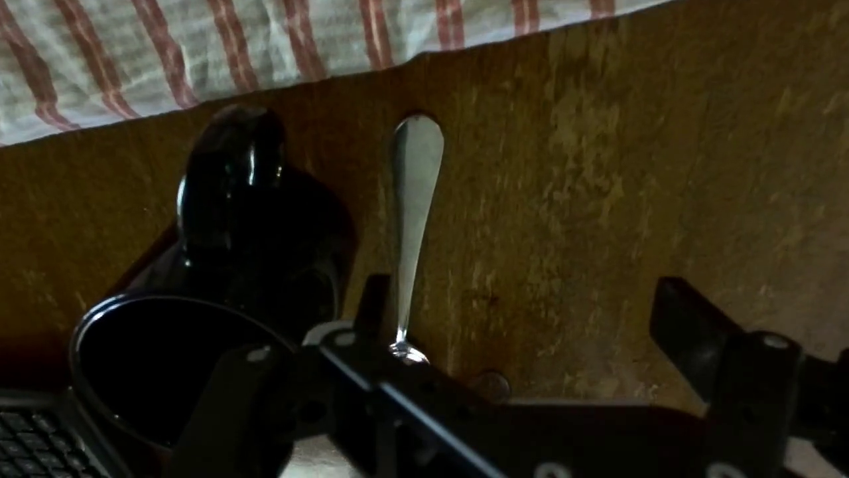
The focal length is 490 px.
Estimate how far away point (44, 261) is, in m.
0.255
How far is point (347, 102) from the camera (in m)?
0.209
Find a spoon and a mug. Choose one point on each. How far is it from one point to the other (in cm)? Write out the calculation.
Spoon: at (420, 141), depth ≈ 21.7 cm
Mug: at (237, 284), depth ≈ 15.7 cm
Difference across the image ≈ 8.2 cm
Depth difference = 21.7 − 15.7 = 6.0 cm
Straight-line distance = √(difference across the image² + depth difference²) = √(8.2² + 6.0²) = 10.2 cm
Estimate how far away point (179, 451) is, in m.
0.081
